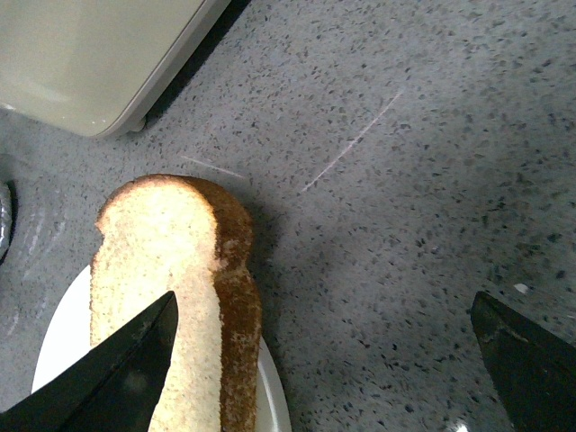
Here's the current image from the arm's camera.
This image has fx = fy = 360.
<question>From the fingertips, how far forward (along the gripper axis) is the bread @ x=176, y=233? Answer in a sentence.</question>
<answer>Looking down the gripper's axis, the fingertips are behind the bread @ x=176, y=233 by 1.7 in.</answer>
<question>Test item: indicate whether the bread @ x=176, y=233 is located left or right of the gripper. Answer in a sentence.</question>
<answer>To grasp the bread @ x=176, y=233, the jaws have to slide left.</answer>
